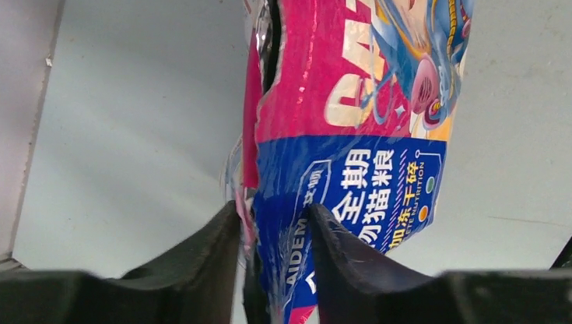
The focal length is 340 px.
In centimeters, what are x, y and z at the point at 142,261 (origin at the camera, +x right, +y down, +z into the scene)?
(-21.7, 15.0, 49.8)

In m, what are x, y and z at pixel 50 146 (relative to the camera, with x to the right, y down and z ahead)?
(-0.379, -0.024, 0.528)

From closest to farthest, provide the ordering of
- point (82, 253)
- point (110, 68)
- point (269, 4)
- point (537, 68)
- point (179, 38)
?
point (269, 4)
point (537, 68)
point (179, 38)
point (110, 68)
point (82, 253)

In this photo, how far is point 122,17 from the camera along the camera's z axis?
0.462 metres

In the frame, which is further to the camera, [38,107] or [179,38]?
[38,107]

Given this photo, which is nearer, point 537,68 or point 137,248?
point 537,68

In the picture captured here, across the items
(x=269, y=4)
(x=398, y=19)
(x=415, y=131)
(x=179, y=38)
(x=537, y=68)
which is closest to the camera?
(x=269, y=4)

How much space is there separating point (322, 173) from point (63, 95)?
52.4cm

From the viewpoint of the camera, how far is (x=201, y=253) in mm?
86

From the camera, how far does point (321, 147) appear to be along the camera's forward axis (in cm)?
13.7

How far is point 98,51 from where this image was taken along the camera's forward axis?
48.1 centimetres

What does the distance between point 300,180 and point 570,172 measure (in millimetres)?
335

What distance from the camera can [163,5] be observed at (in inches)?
17.39

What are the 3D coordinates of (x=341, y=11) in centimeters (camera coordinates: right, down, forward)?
(2.1, -5.7, 12.8)

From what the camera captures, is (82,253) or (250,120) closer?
(250,120)

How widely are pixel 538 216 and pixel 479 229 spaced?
5.5 centimetres

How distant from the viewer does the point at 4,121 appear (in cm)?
50.7

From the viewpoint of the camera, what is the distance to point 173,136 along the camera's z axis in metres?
0.458

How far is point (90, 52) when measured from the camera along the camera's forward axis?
48.5cm

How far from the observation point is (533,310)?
0.033 m

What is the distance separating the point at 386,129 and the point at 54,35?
1.851 ft

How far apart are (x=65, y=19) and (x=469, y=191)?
593 millimetres

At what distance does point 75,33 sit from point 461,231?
1.913ft
